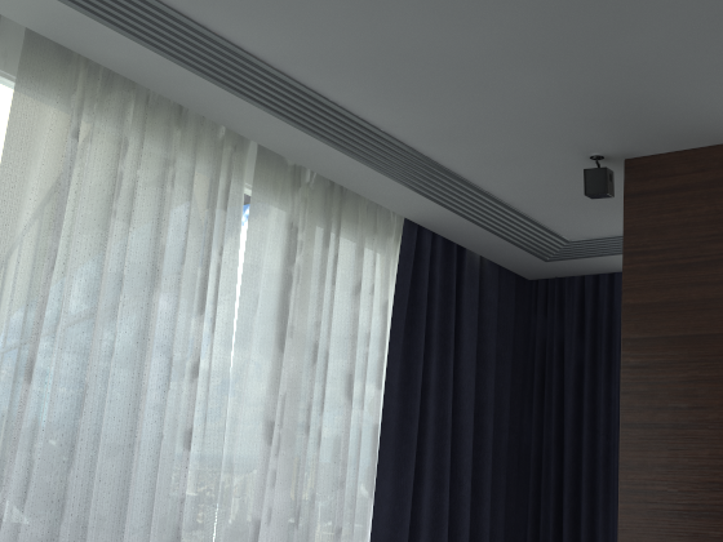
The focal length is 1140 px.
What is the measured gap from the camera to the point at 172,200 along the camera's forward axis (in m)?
4.02

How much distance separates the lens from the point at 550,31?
3.24 meters

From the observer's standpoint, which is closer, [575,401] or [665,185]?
[665,185]

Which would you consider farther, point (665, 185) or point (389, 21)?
point (665, 185)

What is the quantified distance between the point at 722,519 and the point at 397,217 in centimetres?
199

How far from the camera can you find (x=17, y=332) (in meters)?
3.38

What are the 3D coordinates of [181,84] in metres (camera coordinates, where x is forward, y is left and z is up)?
(3.79, 0.61, 0.63)

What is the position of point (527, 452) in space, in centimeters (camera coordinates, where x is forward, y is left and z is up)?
(570, -81, -88)

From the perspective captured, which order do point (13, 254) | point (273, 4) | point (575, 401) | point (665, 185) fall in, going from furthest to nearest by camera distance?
point (575, 401) → point (665, 185) → point (13, 254) → point (273, 4)

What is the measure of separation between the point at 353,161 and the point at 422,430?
1.33 metres

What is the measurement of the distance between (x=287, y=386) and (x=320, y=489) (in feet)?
1.46

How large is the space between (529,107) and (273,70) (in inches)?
33.6

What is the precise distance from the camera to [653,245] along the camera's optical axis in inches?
158

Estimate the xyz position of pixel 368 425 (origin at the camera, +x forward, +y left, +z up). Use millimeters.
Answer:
(4793, -27, -641)

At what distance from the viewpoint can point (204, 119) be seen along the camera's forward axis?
4.12m

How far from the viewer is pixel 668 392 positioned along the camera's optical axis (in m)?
3.85

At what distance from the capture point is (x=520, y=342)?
19.2 feet

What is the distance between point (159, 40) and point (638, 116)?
1.57 metres

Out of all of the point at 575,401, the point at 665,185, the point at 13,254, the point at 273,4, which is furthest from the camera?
the point at 575,401

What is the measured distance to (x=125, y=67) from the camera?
3.68 metres

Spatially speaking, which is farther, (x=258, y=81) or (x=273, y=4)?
(x=258, y=81)

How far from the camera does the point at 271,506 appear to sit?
13.9ft

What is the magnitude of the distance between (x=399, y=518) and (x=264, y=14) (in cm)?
241
